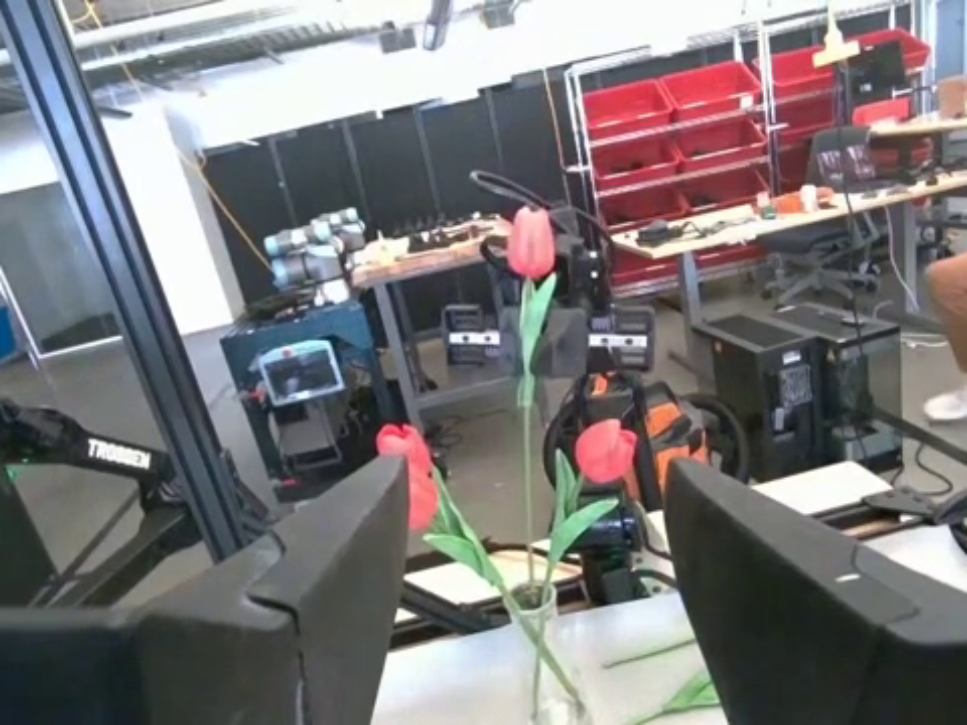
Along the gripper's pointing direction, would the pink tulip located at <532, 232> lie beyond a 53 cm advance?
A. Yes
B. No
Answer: B
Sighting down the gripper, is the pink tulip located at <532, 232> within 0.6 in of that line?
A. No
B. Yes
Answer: A
